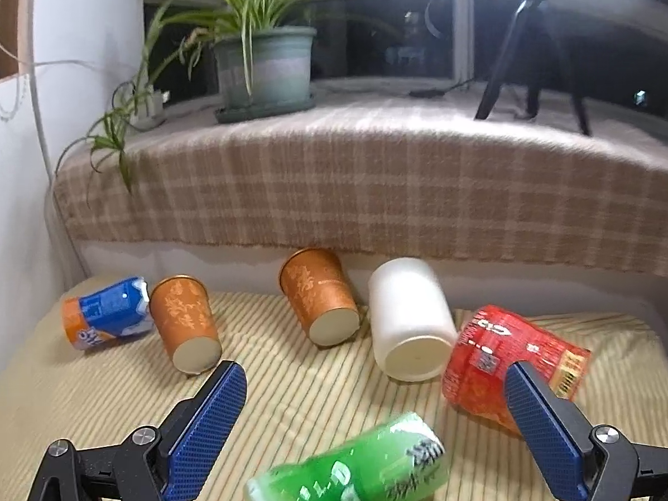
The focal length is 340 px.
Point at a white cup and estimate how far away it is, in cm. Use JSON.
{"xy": [414, 331], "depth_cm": 25.7}
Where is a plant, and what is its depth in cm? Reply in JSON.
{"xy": [259, 4], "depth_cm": 31.6}
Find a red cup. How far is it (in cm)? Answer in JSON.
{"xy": [498, 339], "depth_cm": 22.0}
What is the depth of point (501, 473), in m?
0.209
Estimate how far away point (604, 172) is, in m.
0.265
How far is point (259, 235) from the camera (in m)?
0.372
